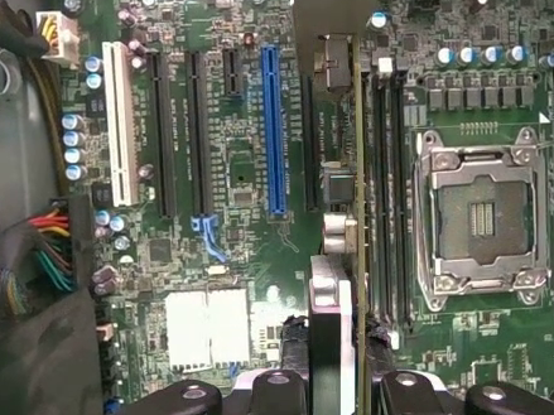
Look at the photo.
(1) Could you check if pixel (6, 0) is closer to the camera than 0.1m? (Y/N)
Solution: N.
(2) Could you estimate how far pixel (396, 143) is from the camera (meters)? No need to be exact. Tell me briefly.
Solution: The depth at pixel (396, 143) is 0.27m.
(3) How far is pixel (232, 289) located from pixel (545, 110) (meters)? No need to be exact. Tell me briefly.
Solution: Going straight from pixel (232, 289) to pixel (545, 110) covers 0.20m.
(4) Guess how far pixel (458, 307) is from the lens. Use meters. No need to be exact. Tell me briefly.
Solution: Pixel (458, 307) has a depth from the camera of 0.28m.
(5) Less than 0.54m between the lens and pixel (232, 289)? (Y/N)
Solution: Y.
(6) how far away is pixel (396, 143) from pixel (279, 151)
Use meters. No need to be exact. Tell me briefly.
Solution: From pixel (279, 151) to pixel (396, 143) it is 0.07m.
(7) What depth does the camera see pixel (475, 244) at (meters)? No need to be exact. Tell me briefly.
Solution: Pixel (475, 244) appears at a camera distance of 0.28m.
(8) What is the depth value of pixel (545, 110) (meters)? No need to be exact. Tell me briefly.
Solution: From the viewpoint of this photo, pixel (545, 110) is 0.27m away.
